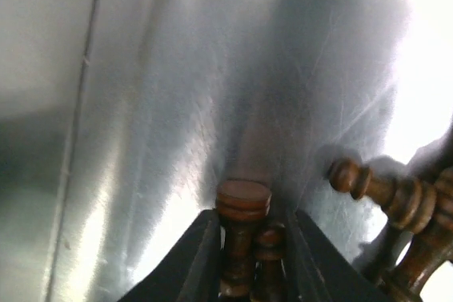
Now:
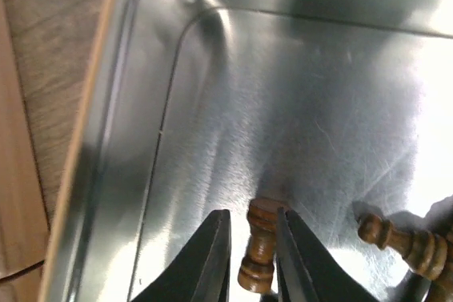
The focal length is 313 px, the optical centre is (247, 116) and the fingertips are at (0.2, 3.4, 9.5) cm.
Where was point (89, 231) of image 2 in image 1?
out of view
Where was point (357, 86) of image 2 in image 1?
[337, 1]
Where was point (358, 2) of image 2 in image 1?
out of view
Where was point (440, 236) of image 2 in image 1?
[428, 183]
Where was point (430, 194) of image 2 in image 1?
[416, 138]
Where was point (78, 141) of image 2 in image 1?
out of view
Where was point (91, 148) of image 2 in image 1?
out of view
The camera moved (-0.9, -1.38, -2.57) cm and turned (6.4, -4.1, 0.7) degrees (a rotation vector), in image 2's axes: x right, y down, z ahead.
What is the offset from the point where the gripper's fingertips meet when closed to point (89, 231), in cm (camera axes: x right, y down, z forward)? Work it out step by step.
Match in image 1: out of view, so can't triangulate
Estimated depth: about 9.1 cm
Right of the camera = (x - centre x) * depth / focal length = (89 - 247) * 9.1 / 313 = -4.6 cm
Down from the camera = (y - centre y) * depth / focal length = (231 - 116) * 9.1 / 313 = 3.3 cm
From the fingertips = (right, down, depth) - fingertips = (-4.6, 3.3, 9.1) - (0.2, 3.4, 9.5) = (-4.8, -0.1, -0.4) cm
Between the fingers? maybe
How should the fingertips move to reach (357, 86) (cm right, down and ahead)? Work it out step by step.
Match in image 1: (337, 1)
Lens distortion: small
Without the rotation = (337, 1) rotated by (-6.4, 4.1, -0.7) degrees = (357, 36)
Shift in y = 36 - 86 = -50 px
Pixels from centre = 36 - 116 = -80 px
Depth = (focal length * move down - pixels from centre * move ahead) / shift = (313 * (-1.38) - (-80) * (-2.57)) / (-50) = (-431.94 - 205.6) / (-50) = -637.54 / (-50) = 12.8 cm
Right of the camera = (x - centre x) * depth / focal length = (357 - 247) * 12.8 / 313 = 4.5 cm
Down from the camera = (y - centre y) * depth / focal length = (86 - 116) * 12.8 / 313 = -1.2 cm
From the fingertips = (right, down, depth) - fingertips = (4.5, -1.2, 12.8) - (0.2, 3.4, 9.5) = (4.3, -4.6, 3.3) cm
Between the fingers? no
